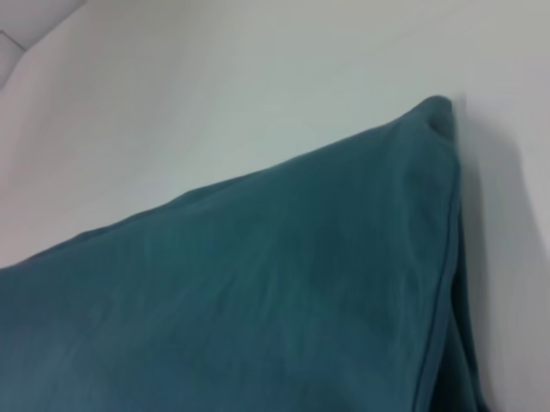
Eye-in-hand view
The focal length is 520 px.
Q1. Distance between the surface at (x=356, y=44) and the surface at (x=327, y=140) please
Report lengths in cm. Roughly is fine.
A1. 9 centimeters.

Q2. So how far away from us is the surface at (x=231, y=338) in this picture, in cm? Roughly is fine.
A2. 31 centimeters.

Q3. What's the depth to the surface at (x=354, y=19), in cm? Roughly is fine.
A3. 42 centimeters.

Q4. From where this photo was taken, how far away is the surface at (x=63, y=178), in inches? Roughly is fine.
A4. 25 inches.

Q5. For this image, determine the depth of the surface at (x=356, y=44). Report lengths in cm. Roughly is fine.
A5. 40 centimeters.

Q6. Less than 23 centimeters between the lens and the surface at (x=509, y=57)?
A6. No.

